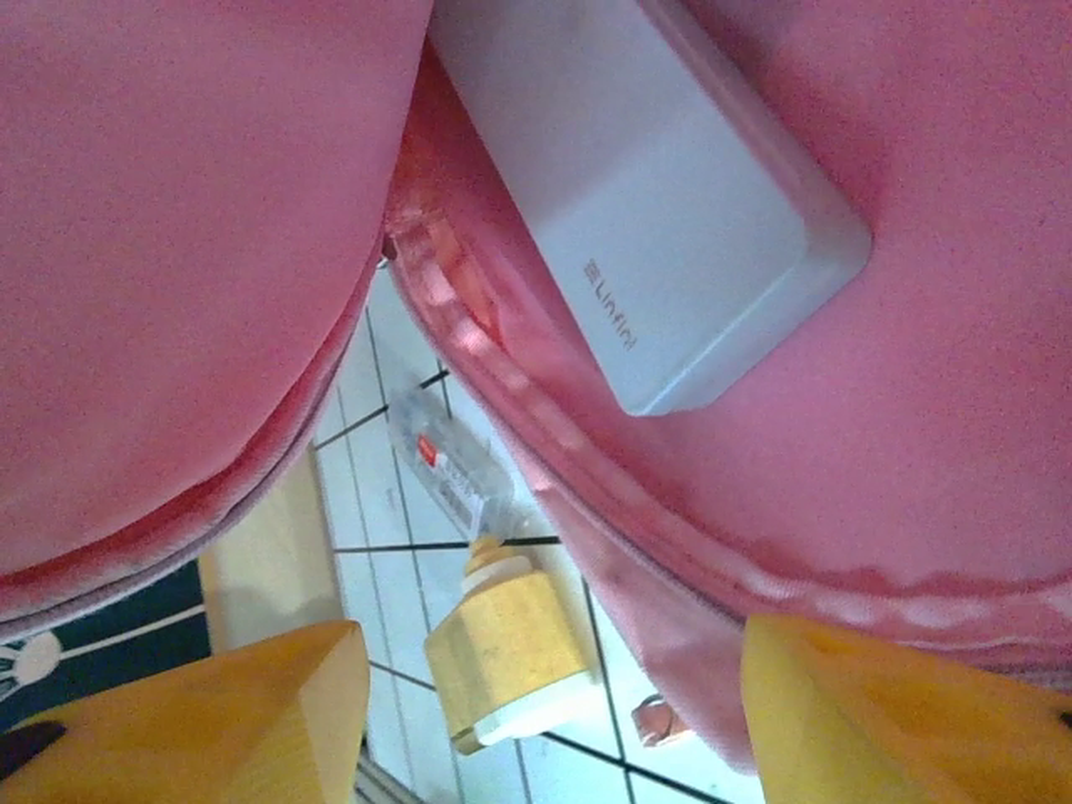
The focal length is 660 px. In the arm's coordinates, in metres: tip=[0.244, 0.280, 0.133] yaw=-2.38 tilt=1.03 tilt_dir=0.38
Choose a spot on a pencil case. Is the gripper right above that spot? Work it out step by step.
Pencil case: pixel (448, 469)
Where the gripper would land: (886, 536)
Gap right in the picture ≈ -0.250 m
Gap up in the picture ≈ -0.034 m (as if seen from straight overhead; perspective puts the point's pixel above the landing spot)
Picture right, in the arm's axes = (cos(yaw), sin(yaw)) = (cos(-2.38), sin(-2.38)) = (-0.724, -0.690)
Picture up, in the arm's axes = (-sin(yaw), cos(yaw)) = (0.690, -0.724)
Move = gap right × picture right + gap up × picture up = -0.250 × (-0.724, -0.690) + (-0.034) × (0.690, -0.724) = (0.158, 0.197) m
Target = tip + move = (0.244, 0.280) + (0.158, 0.197) = (0.402, 0.477) m
Length of the move = √(0.158² + 0.197²) = 0.253 m
Lined up (within 0.02 m)? 0.253 ≥ 0.02, so no
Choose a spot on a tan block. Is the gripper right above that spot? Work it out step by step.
Tan block: pixel (503, 647)
Where the gripper would land: (886, 536)
Gap right in the picture ≈ -0.159 m
Gap up in the picture ≈ -0.091 m
Picture right, in the arm's axes = (cos(yaw), sin(yaw)) = (cos(-2.38), sin(-2.38)) = (-0.724, -0.690)
Picture up, in the arm's axes = (-sin(yaw), cos(yaw)) = (0.690, -0.724)
Move = gap right × picture right + gap up × picture up = -0.159 × (-0.724, -0.690) + (-0.091) × (0.690, -0.724) = (0.052, 0.176) m
Target = tip + move = (0.244, 0.280) + (0.052, 0.176) = (0.296, 0.456) m
Length of the move = √(0.052² + 0.176²) = 0.184 m
Lined up (within 0.02 m)? 0.184 ≥ 0.02, so no
